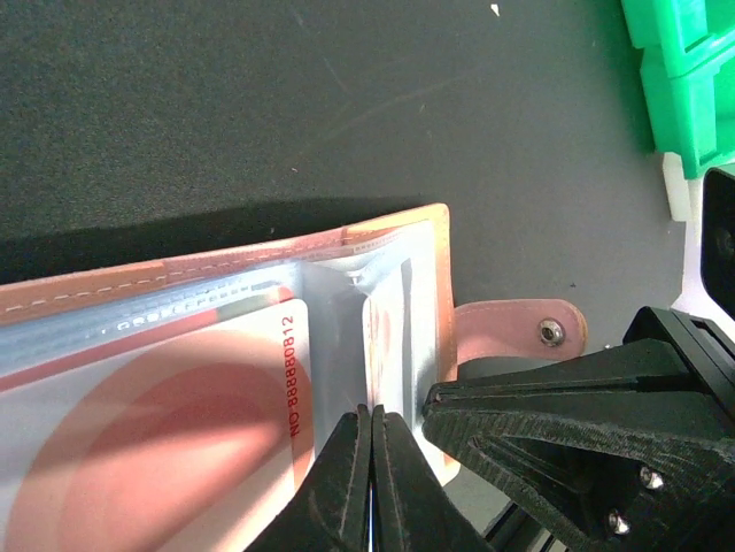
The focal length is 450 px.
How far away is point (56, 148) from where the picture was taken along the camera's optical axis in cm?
7.5

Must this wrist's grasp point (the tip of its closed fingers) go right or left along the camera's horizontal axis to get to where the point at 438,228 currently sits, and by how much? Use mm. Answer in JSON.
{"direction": "right", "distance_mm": 22}

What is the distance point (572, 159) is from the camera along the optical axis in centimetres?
24.9

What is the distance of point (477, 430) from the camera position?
13.6cm

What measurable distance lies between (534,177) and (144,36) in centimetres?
17.8

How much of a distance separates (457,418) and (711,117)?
344 mm

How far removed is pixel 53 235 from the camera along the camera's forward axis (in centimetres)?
7.5

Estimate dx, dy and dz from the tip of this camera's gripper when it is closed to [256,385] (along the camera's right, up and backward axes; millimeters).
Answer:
(-26, 9, -6)

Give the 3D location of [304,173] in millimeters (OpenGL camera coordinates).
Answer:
(-16, 27, -114)

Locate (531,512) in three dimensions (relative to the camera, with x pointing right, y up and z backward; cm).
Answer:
(5.2, -7.4, -14.3)

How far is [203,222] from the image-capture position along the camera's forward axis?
95 millimetres

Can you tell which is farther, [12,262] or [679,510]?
[679,510]

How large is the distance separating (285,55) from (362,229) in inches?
1.85

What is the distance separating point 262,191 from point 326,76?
3.7 centimetres

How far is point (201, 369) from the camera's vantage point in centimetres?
9.1

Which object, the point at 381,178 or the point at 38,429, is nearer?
the point at 38,429

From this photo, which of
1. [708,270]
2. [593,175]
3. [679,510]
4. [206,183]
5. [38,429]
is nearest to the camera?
[38,429]

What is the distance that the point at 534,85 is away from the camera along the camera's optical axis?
20.8 centimetres

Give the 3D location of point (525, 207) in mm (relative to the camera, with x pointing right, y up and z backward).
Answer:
(73, 34, -209)

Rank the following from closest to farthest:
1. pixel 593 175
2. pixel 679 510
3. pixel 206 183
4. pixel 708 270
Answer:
pixel 206 183, pixel 679 510, pixel 708 270, pixel 593 175

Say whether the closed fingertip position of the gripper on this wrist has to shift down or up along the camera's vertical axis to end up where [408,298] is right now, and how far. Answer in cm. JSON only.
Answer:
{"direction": "up", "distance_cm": 2.7}

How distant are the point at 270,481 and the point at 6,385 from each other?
0.058m

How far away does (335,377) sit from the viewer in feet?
0.379

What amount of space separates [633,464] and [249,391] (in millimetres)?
108

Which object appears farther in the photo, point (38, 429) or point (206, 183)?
point (206, 183)

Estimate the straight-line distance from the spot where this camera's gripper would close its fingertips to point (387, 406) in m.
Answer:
0.034

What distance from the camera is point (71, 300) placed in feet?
0.246
